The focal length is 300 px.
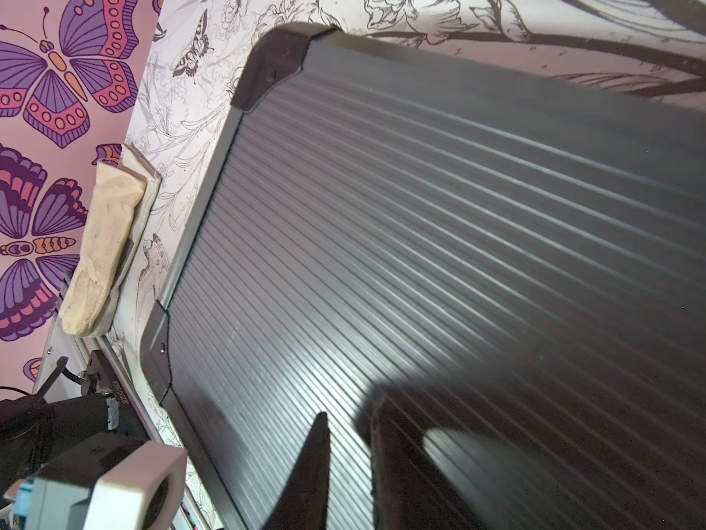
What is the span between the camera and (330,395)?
110 millimetres

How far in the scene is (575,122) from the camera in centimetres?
7.7

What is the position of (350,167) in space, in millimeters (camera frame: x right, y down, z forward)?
(-1, -35, 114)

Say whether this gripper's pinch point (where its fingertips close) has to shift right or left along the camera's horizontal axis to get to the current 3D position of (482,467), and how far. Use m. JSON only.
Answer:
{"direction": "right", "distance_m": 0.035}

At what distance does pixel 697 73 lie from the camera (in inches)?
5.30

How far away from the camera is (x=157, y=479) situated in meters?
0.126

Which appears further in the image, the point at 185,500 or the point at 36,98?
the point at 36,98

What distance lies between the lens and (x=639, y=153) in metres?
0.069

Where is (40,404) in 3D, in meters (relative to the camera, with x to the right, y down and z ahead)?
(-0.342, 0.142, 0.323)

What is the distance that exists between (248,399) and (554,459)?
0.113m

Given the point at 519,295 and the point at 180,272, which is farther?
the point at 180,272

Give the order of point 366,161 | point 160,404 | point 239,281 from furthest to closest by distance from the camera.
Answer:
1. point 160,404
2. point 239,281
3. point 366,161

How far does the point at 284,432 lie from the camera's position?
0.393 ft

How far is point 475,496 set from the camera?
8.2cm

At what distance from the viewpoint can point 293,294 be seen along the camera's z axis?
12.4cm

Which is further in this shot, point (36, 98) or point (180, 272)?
point (36, 98)

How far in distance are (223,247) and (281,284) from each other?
0.045m

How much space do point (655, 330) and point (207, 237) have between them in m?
0.174

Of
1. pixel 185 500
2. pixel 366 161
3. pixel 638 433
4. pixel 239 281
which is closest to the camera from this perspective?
pixel 638 433

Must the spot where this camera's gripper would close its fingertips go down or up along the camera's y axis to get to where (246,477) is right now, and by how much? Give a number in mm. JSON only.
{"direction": "down", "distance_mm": 35}

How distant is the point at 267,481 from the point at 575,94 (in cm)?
16.1

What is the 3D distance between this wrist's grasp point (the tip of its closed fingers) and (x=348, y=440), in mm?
11

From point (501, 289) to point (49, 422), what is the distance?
47.2 cm

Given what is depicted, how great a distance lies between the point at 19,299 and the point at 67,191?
0.202 meters

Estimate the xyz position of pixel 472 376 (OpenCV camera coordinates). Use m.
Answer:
(0.034, 0.029, 0.085)

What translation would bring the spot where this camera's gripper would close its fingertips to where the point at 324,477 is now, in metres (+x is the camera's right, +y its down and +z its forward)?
(-0.007, 0.000, -0.022)

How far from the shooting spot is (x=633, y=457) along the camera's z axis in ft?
0.223
